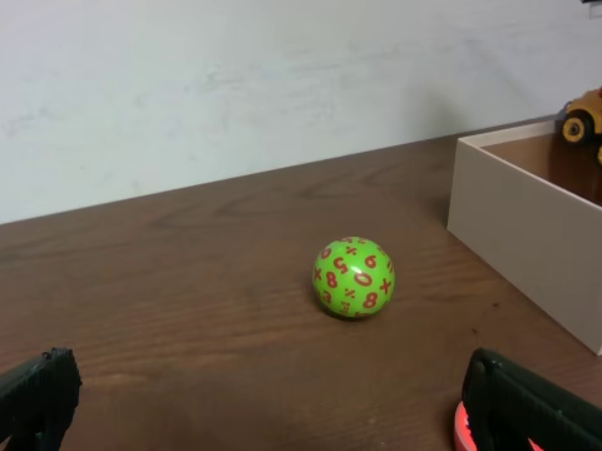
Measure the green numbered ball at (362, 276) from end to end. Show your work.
True size ≈ 6.3 cm
Endpoints: (312, 276), (394, 276)
Size in pixels = 394 − 312 = 82 px
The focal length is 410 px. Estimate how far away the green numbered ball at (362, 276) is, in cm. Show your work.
Distance = focal length × true size / size in pixels = 410 × 6.3 / 82 = 31.5 cm
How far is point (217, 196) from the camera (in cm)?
57.6
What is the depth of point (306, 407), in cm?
27.7
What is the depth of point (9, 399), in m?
0.072
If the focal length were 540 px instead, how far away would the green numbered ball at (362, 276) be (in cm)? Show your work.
Distance = focal length × true size / size in pixels = 540 × 6.3 / 82 = 41.5 cm
